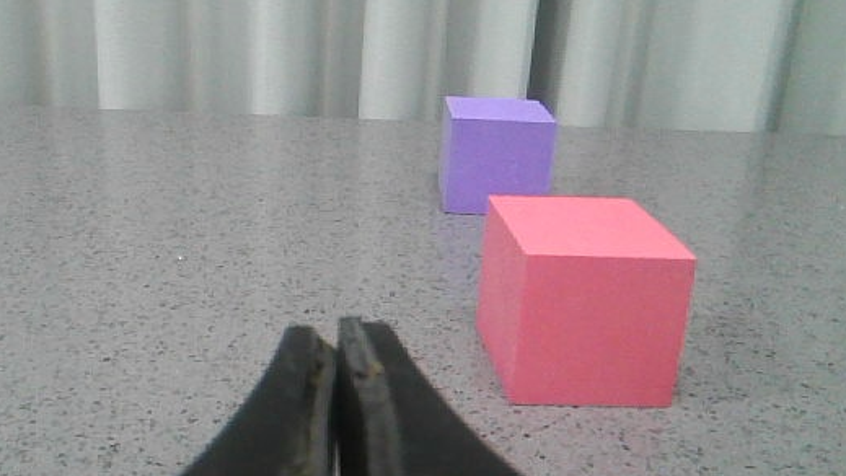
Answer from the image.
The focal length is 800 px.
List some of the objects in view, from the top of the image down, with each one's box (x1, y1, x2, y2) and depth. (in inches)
1. purple cube: [440, 96, 556, 214], 18.3 in
2. red cube: [476, 196, 696, 406], 10.9 in

